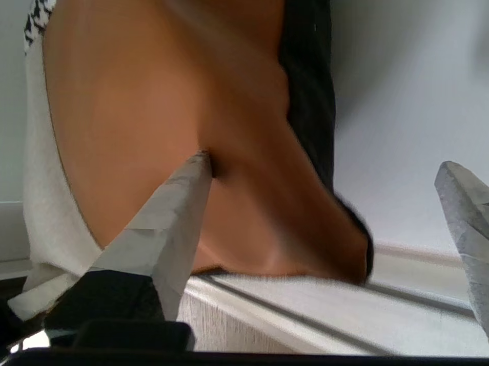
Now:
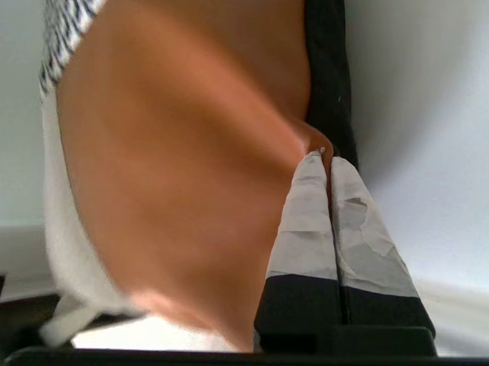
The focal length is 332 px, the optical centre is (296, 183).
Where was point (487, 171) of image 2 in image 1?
[474, 144]
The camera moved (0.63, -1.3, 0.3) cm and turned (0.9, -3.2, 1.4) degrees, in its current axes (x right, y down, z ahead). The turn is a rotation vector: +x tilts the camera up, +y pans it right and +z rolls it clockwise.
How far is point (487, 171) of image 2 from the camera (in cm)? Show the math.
Match in image 1: (474, 144)
Lens distortion: small
Without the rotation = (474, 144) rotated by (-0.9, 3.2, -1.4) degrees = (497, 143)
Disparity in y = 143 − 171 = -28 px
Pixels from centre = 143 − 183 = -40 px
Depth = (focal length × move down − pixels from centre × move ahead) / disparity = (332 × (-1.3) − (-40) × 0.3) / (-28) = (-431.6 − (-12)) / (-28) = -419.6 / (-28) = 15.0 cm
